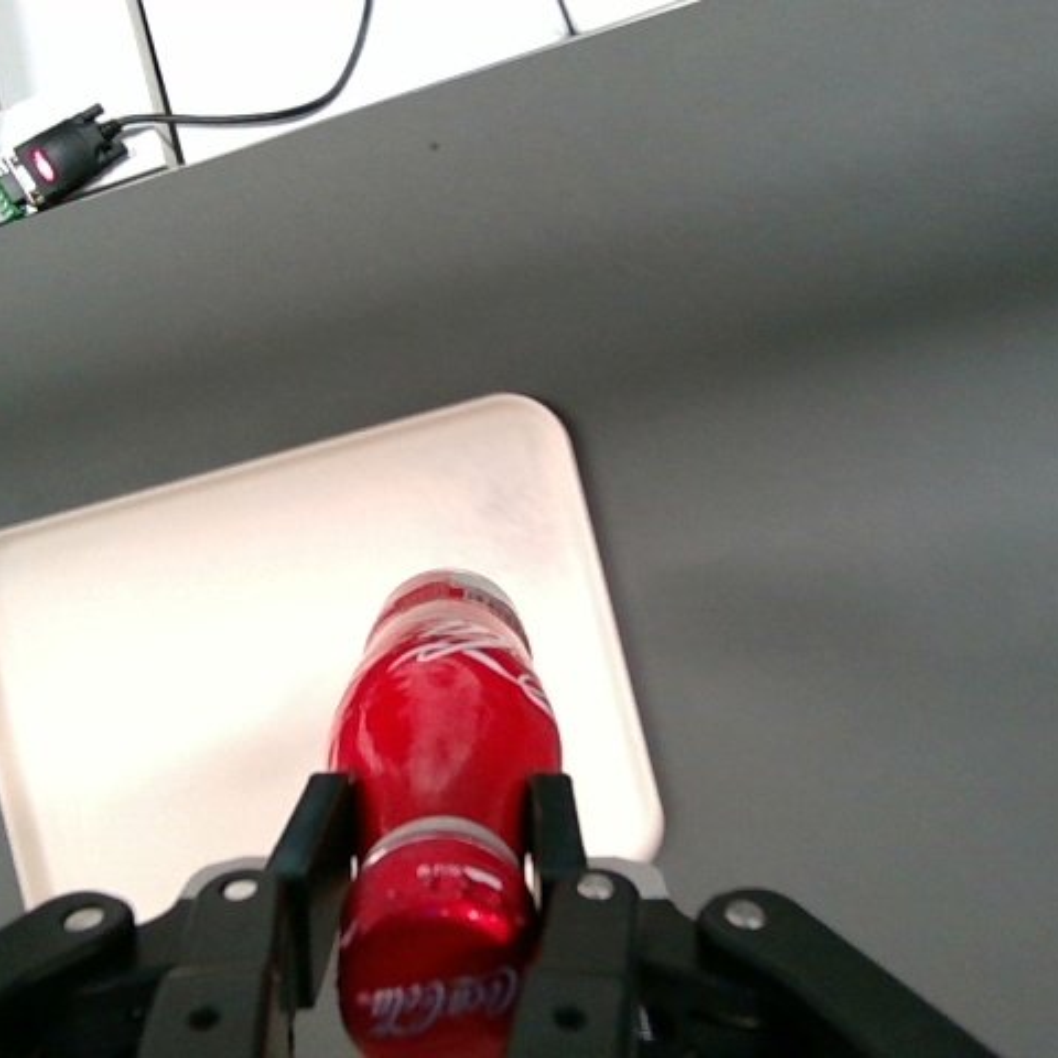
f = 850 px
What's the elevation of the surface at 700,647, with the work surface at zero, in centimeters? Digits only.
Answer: 0.0
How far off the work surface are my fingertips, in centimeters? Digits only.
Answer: 30.3
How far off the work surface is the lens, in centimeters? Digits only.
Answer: 45.4
